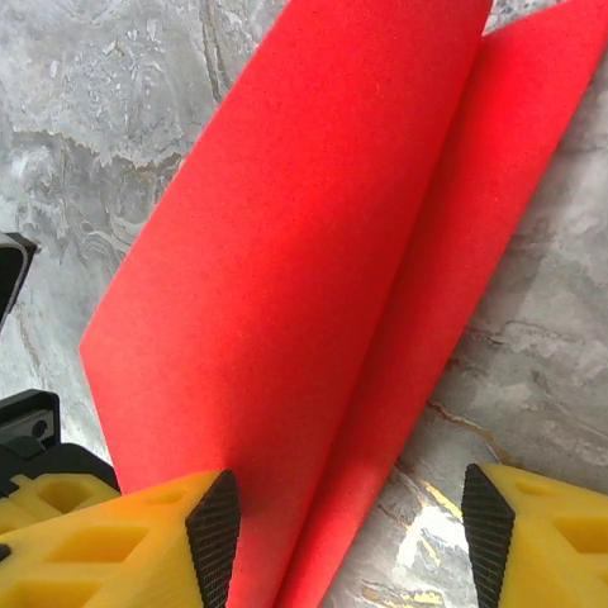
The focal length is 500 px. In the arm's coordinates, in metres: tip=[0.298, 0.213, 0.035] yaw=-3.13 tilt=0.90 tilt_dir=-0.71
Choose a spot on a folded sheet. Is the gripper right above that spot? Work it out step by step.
Folded sheet: at (319, 253)
Where the gripper would land: (418, 470)
Offset right in the picture ≈ 0.002 m
Offset up in the picture ≈ 0.044 m
Picture right, in the arm's axes = (cos(yaw), sin(yaw)) = (cos(-3.13), sin(-3.13)) = (-1.000, -0.012)
Picture up, in the arm's axes = (-sin(yaw), cos(yaw)) = (0.012, -1.000)
Move = offset right * picture right + offset up * picture up = 0.002 * (-1.000, -0.012) + 0.044 * (0.012, -1.000) = (-0.001, -0.044) m
Target = tip + move = (0.298, 0.213) + (-0.001, -0.044) = (0.297, 0.169) m
Length of the move = sqrt((-0.001)^2 + (-0.044)^2) = 0.044 m
Lined up (within 0.02 m)? 0.044 >= 0.02, so no
